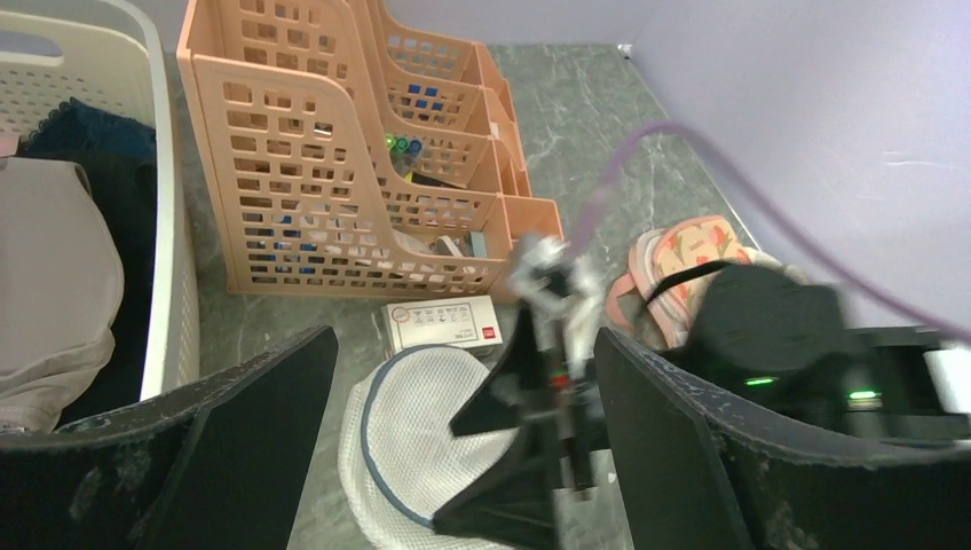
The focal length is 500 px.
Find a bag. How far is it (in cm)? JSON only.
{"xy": [458, 453], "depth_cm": 42.4}
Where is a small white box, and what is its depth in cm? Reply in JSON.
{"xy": [442, 324], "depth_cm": 48.8}
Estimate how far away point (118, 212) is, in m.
0.35
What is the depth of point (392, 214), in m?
0.53
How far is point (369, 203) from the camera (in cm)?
37.3
